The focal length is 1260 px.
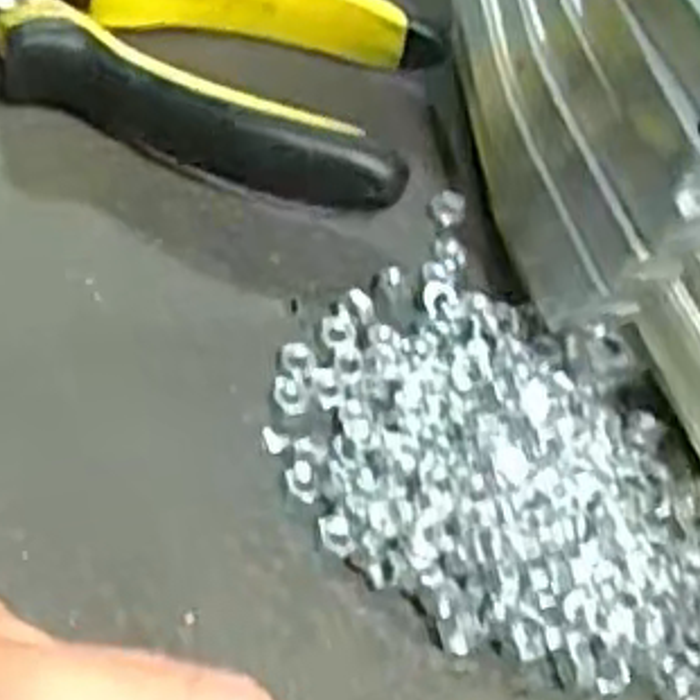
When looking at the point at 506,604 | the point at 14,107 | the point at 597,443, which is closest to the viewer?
the point at 506,604

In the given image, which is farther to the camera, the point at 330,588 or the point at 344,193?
the point at 344,193

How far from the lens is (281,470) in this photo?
260 millimetres

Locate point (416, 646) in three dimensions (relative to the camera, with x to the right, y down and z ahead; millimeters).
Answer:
(13, 57, 244)

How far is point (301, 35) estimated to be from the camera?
13.16 inches

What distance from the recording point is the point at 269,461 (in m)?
0.262

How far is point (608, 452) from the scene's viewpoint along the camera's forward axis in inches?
10.87

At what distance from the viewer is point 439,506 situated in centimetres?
25.3

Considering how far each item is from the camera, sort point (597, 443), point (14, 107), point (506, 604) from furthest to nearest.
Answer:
point (14, 107), point (597, 443), point (506, 604)

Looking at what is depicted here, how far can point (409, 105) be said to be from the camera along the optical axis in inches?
13.45

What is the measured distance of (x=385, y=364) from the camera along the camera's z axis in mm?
280

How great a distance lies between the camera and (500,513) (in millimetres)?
251

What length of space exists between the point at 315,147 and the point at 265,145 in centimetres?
1.2

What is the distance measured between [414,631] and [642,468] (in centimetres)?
6.8

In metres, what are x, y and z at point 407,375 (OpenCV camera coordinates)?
(0.012, 0.006, 0.279)

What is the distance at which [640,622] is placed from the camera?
0.816ft

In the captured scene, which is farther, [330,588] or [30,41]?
[30,41]

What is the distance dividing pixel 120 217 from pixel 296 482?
8.0 centimetres

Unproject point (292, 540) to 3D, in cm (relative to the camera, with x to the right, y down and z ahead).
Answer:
(-1.2, 3.8, 25.3)

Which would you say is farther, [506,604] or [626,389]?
[626,389]

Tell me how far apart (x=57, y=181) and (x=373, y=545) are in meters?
0.117

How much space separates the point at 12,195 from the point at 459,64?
4.77 inches

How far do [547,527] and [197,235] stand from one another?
107 mm
